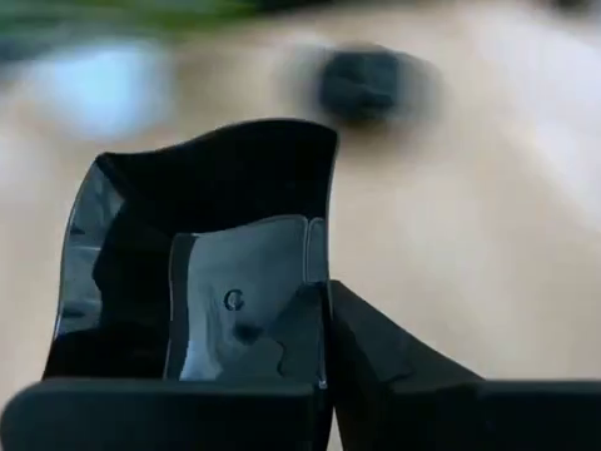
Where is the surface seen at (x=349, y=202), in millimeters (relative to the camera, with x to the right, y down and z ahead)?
(28, -13, 234)

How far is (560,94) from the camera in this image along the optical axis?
0.285 metres

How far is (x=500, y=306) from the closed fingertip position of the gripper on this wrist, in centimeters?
11.5

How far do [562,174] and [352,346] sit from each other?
0.714 feet

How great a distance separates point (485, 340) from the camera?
17.5 centimetres

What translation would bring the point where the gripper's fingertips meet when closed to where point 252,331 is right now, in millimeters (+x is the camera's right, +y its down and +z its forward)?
(-18, 10, 3)

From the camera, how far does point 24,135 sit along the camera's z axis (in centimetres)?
30.5

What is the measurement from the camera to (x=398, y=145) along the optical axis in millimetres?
263

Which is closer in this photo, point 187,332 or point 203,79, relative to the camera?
point 187,332

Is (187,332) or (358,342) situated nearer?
(358,342)

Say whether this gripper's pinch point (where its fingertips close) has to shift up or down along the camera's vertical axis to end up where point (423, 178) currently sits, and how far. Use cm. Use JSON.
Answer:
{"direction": "up", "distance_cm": 4.7}

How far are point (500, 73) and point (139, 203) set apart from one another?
11.36 inches

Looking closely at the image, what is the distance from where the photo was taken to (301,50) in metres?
0.358

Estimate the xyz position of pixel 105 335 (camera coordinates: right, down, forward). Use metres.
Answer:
(-0.058, 0.032, 0.116)

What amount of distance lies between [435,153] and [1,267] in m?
0.264

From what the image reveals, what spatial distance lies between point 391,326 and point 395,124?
222 mm

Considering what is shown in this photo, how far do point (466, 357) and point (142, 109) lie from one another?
264 millimetres

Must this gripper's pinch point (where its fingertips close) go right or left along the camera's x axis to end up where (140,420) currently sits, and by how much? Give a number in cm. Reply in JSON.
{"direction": "left", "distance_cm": 1.8}

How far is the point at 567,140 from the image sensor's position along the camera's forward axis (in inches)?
9.99

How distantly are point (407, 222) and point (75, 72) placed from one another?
0.734ft

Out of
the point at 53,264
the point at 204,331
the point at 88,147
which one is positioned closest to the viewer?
the point at 204,331

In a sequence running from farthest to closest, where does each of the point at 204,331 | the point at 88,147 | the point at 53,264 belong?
the point at 88,147 → the point at 53,264 → the point at 204,331

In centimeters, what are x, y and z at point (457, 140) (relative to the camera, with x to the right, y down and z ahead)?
(9.9, -5.3, 26.2)

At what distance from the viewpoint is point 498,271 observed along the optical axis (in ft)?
0.647

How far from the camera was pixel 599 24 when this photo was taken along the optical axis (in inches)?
13.54

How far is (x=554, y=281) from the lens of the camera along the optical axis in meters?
0.192

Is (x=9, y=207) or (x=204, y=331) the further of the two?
(x=9, y=207)
